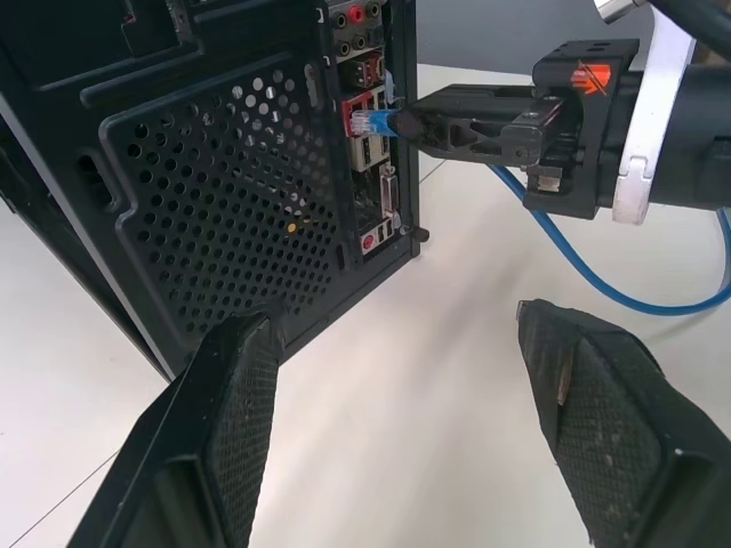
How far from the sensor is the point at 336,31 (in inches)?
7.97

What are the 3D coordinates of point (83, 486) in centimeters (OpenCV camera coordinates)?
(-13.9, 10.4, 21.9)

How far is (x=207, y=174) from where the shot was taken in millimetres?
182

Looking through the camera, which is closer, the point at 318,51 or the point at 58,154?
the point at 58,154

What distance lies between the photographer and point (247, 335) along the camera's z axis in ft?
0.262

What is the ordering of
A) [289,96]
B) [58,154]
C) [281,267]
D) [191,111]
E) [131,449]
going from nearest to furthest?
[131,449] → [58,154] → [191,111] → [289,96] → [281,267]

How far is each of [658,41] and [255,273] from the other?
7.09 inches

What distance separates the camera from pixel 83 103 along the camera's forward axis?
141 mm

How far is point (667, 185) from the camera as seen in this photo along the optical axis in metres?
0.147

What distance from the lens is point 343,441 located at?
0.740 ft

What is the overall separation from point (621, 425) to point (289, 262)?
0.192 meters

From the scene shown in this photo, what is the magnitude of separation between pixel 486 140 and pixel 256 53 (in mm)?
97

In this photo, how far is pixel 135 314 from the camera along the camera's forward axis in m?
0.184

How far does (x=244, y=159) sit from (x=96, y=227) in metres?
0.065

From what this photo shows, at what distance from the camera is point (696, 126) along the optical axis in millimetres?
135

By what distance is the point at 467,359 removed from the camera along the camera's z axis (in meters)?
0.257

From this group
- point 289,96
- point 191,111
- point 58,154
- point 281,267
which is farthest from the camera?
point 281,267

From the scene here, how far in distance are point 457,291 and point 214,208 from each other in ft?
0.549

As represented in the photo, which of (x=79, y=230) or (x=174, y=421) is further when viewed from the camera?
(x=79, y=230)

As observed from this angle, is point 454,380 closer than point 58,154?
No

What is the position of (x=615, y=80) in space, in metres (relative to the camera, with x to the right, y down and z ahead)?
(0.078, -0.062, 0.141)

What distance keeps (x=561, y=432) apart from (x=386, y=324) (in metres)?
0.202

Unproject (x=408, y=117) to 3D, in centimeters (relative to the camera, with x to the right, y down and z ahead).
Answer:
(1.9, -7.2, 20.5)
